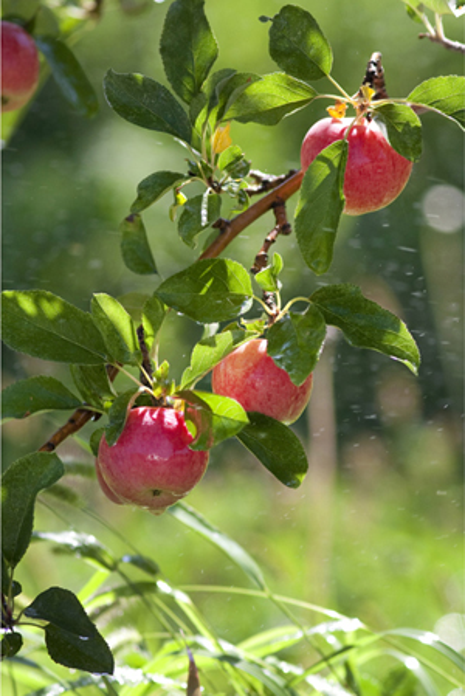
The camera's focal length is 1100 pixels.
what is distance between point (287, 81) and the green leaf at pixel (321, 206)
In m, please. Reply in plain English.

The green leaf at pixel (321, 206) lies at a distance from point (287, 81) of about 0.093 metres.

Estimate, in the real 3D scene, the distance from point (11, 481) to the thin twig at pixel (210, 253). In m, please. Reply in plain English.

The real-world distance between point (11, 481) and the thin twig at pixel (210, 253) is approximately 0.192 metres.

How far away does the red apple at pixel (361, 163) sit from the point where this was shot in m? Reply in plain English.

Measured from the camera, the red apple at pixel (361, 163) is 0.674 metres away.

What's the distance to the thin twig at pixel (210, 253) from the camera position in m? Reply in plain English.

Along the camera's viewing axis, the thin twig at pixel (210, 253) is 0.713 metres out.

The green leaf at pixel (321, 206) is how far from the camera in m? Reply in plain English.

The estimated depth of the green leaf at pixel (321, 206) from the camera is 0.633 metres.

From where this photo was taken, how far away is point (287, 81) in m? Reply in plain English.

The distance from the camera to point (287, 81) is 0.672 metres.

